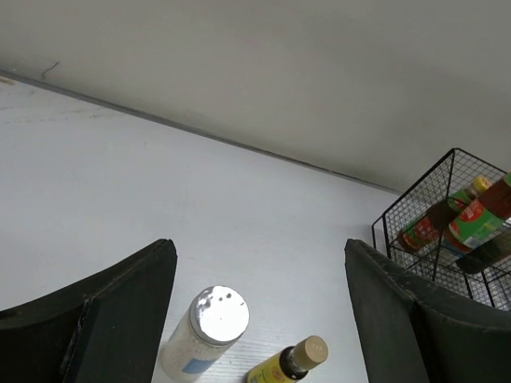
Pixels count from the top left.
Measured only along the gripper's pointing direction, how far away from the fingertips is the squat white silver-lidded jar (mm)?
Answer: 48
In the approach direction, what's the distance between the fingertips and the tiny yellow-labelled bottle (mm)?
Answer: 28
Left/right offset of the tiny yellow-labelled bottle with respect to the end effector (mm)? Positive means right.
Answer: +21
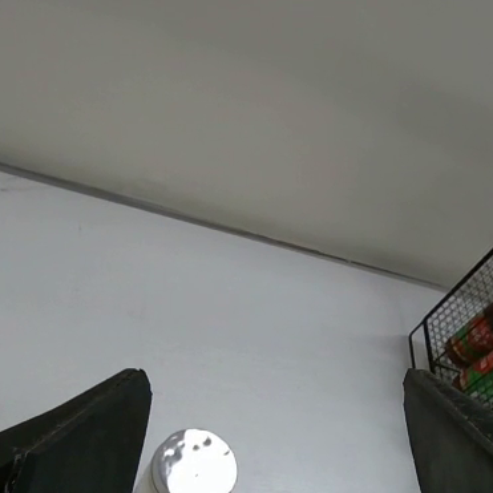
Measured only along the gripper's pointing direction, how far away from the fingertips is the squat white silver-lidded jar (mm)?
Answer: 51
Left/right offset of the squat white silver-lidded jar with respect to the end effector (mm)? Positive means right.
Answer: -64
